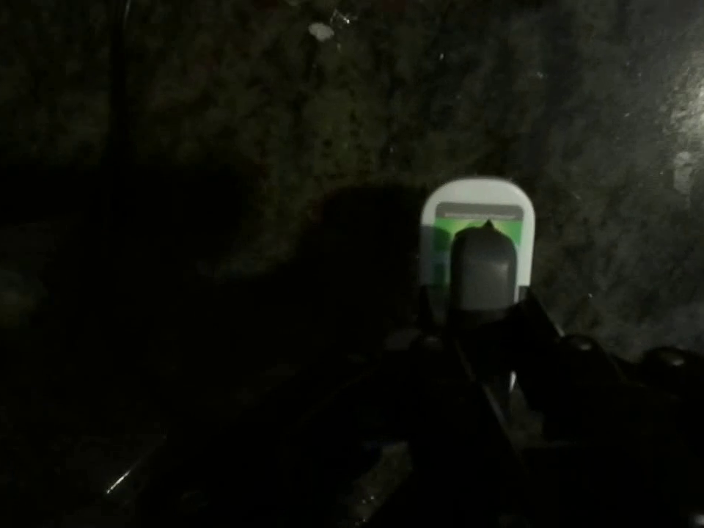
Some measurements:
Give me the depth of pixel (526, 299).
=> 15.5 cm
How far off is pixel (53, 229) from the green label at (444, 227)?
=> 21.8 cm
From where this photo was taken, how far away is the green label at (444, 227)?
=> 17.6 cm
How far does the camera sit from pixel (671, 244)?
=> 25.0 cm
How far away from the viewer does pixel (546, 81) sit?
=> 24.3 cm
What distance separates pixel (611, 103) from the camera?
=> 24.1 cm
